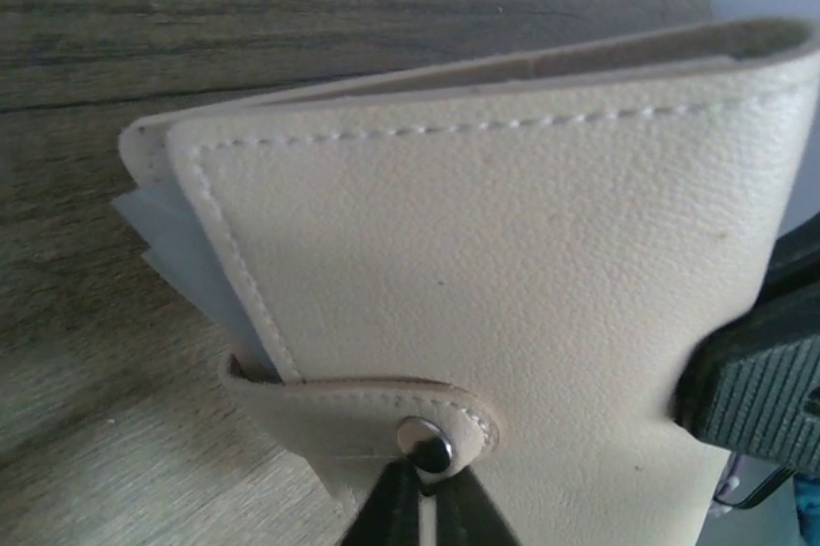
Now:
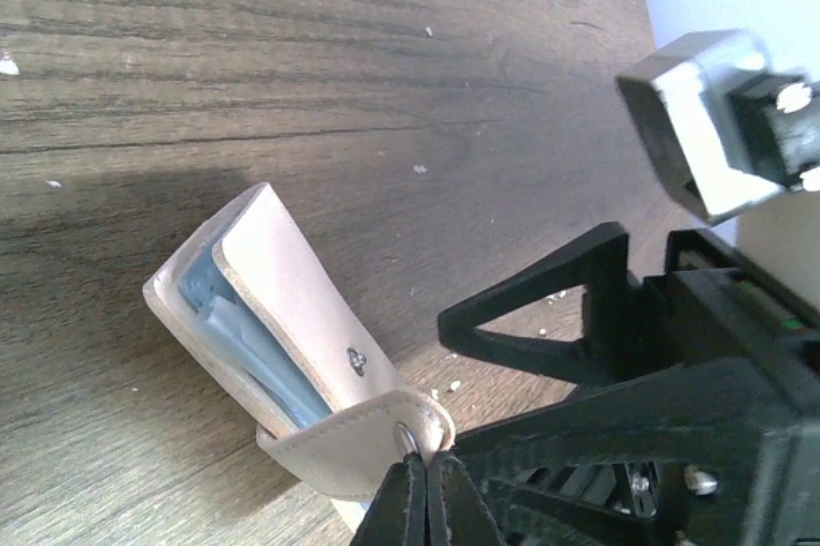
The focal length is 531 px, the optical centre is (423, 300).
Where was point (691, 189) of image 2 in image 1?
moved
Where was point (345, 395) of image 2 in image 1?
hidden
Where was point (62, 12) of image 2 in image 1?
out of view
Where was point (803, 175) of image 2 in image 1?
out of view
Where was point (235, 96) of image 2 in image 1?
[219, 33]
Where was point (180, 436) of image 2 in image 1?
[173, 469]
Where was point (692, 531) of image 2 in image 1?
moved
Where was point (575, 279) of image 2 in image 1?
moved
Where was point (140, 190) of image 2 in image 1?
[101, 165]
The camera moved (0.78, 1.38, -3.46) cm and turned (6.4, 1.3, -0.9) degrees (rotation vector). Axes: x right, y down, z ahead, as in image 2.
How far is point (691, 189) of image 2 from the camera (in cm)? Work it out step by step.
Same point in image 1: it moved, so can't triangulate
Depth by eye: about 13.3 cm
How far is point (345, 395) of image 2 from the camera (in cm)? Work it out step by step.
Same point in image 1: hidden, so can't triangulate
Depth by eye: about 14.7 cm
